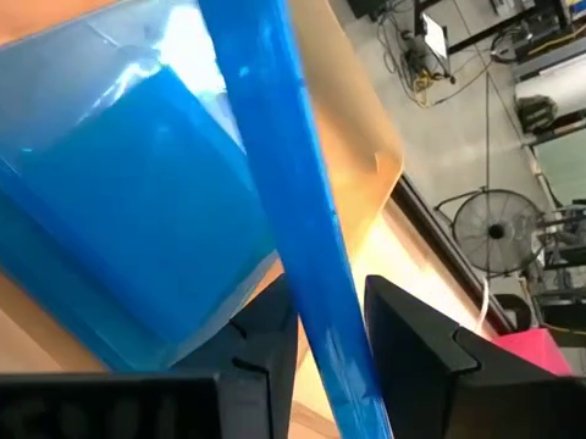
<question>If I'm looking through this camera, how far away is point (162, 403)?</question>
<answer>Approx. 0.035m</answer>
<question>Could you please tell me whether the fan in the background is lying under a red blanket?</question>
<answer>No, it isn't.</answer>
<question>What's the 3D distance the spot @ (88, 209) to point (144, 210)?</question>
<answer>Approx. 0.023m</answer>
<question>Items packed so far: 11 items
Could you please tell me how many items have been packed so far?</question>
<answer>11 items</answer>
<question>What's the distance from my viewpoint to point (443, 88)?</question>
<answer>Approx. 3.204m</answer>
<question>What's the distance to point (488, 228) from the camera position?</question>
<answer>Approx. 2.391m</answer>
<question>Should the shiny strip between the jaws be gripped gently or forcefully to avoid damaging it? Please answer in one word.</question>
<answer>Gently</answer>
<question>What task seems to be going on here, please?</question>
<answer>Handling a blue, glossy item</answer>
